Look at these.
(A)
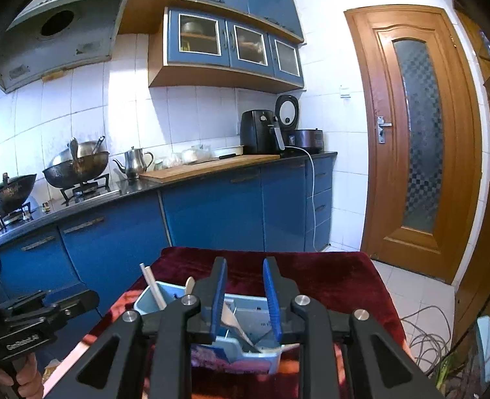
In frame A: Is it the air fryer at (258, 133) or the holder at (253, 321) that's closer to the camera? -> the holder
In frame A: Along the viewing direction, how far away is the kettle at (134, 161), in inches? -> roughly 35.2 inches
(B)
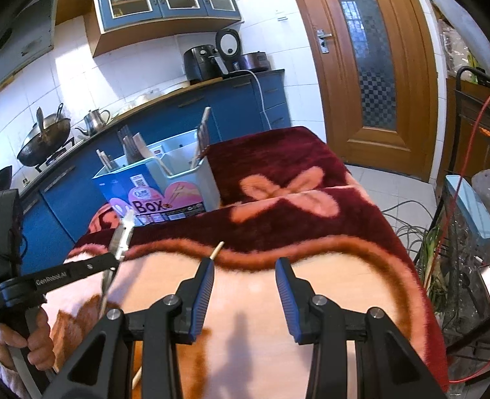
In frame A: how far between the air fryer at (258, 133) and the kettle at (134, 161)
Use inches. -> roughly 27.8 inches
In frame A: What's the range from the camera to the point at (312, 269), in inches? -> roughly 16.6 inches
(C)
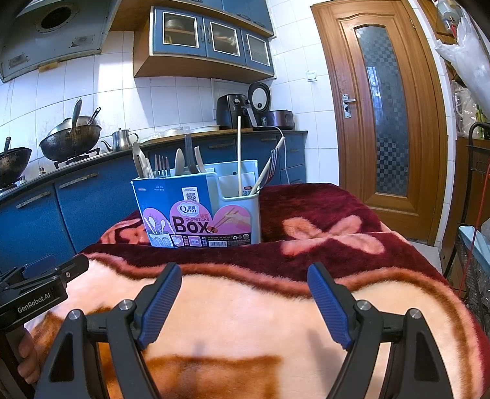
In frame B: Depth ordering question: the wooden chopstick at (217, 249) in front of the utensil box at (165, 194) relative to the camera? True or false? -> true
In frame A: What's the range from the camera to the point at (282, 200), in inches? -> roughly 41.4 inches
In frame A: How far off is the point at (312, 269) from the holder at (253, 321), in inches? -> roughly 9.6 inches
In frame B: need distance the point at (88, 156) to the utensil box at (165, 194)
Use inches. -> roughly 21.7 inches
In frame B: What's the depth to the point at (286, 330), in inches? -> roughly 5.0 inches
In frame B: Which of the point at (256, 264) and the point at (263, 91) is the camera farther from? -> the point at (263, 91)
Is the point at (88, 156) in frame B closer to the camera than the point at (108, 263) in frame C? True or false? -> false
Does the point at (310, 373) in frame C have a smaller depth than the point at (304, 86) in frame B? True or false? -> true
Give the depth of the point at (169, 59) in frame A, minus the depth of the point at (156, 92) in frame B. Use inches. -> -9.8 inches
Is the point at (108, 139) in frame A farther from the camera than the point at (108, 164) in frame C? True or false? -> true
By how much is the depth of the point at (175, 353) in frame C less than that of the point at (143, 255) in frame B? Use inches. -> 5.1 inches
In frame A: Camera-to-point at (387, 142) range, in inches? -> roughly 39.6 inches
